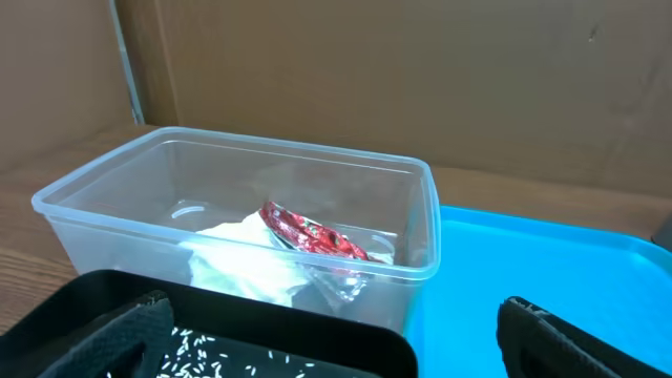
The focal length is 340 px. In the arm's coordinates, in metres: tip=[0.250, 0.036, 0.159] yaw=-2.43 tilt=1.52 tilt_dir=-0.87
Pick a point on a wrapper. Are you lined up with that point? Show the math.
Wrapper: at (315, 236)
Where the gripper would land if it went straight down: below the image
Gap right in the image ≈ -0.010 m
Gap up in the image ≈ 0.194 m
Image right, in the arm's axes = (cos(yaw), sin(yaw)) = (cos(-2.43), sin(-2.43)) = (-0.757, -0.653)
Image up, in the arm's axes = (-sin(yaw), cos(yaw)) = (0.653, -0.757)
Move = gap right × image right + gap up × image up = -0.010 × (-0.757, -0.653) + 0.194 × (0.653, -0.757) = (0.134, -0.140) m
New position = tip + move = (0.250, 0.036) + (0.134, -0.140) = (0.384, -0.104) m
Length of the move = √(0.134² + (-0.140)²) = 0.194 m
Lined up (within 0.02 m)? 0.194 ≥ 0.02, so no
